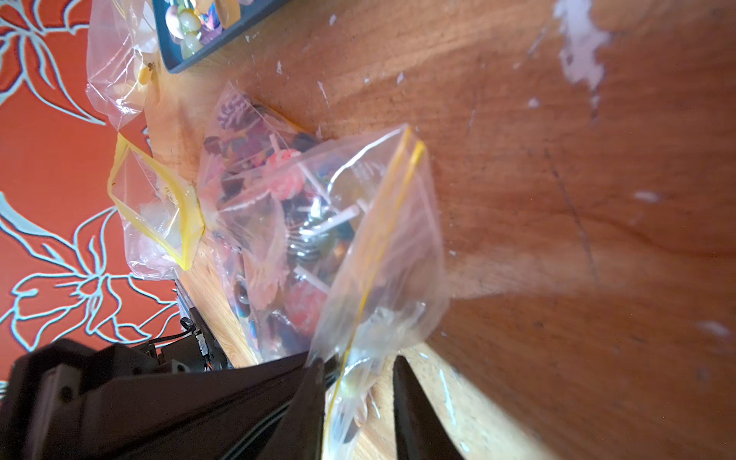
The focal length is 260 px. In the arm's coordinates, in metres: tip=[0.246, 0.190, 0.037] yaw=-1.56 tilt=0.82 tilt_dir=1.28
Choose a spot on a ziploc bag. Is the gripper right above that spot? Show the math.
Ziploc bag: at (154, 198)
Where the gripper would land: (396, 343)
Gap right in the picture ≈ -0.333 m
Gap up in the picture ≈ 0.025 m
Picture right, in the arm's axes = (cos(yaw), sin(yaw)) = (cos(-1.56), sin(-1.56)) = (0.011, -1.000)
Picture up, in the arm's axes = (-sin(yaw), cos(yaw)) = (1.000, 0.011)
Move = gap right × picture right + gap up × picture up = -0.333 × (0.011, -1.000) + 0.025 × (1.000, 0.011) = (0.021, 0.333) m
Target = tip + move = (0.246, 0.190) + (0.021, 0.333) = (0.267, 0.523) m
Length of the move = √(0.021² + 0.333²) = 0.334 m
Lined up (within 0.02 m)? 0.334 ≥ 0.02, so no
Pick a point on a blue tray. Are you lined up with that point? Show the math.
Blue tray: at (239, 27)
Where the gripper would land: (396, 343)
Gap right in the picture ≈ -0.126 m
Gap up in the picture ≈ 0.144 m
Picture right, in the arm's axes = (cos(yaw), sin(yaw)) = (cos(-1.56), sin(-1.56)) = (0.011, -1.000)
Picture up, in the arm's axes = (-sin(yaw), cos(yaw)) = (1.000, 0.011)
Move = gap right × picture right + gap up × picture up = -0.126 × (0.011, -1.000) + 0.144 × (1.000, 0.011) = (0.143, 0.128) m
Target = tip + move = (0.246, 0.190) + (0.143, 0.128) = (0.389, 0.318) m
Length of the move = √(0.143² + 0.128²) = 0.192 m
Lined up (within 0.02 m)? 0.192 ≥ 0.02, so no
